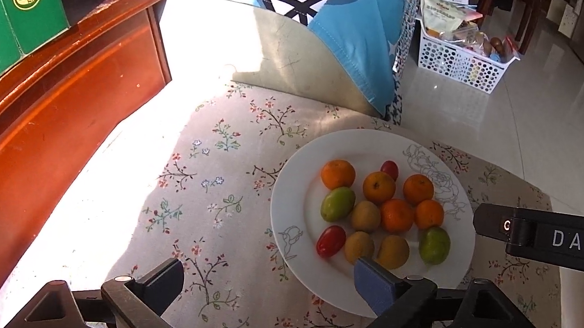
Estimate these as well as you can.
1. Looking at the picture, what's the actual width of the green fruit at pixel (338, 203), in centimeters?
It measures about 2.6 centimeters.
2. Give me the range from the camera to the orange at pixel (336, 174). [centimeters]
It's roughly 28.1 centimeters from the lens.
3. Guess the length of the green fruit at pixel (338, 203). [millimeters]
Estimated 36 millimeters.
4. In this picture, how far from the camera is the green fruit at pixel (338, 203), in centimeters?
26.2 centimeters or so.
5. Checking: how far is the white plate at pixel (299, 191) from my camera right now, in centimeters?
About 29.2 centimeters.
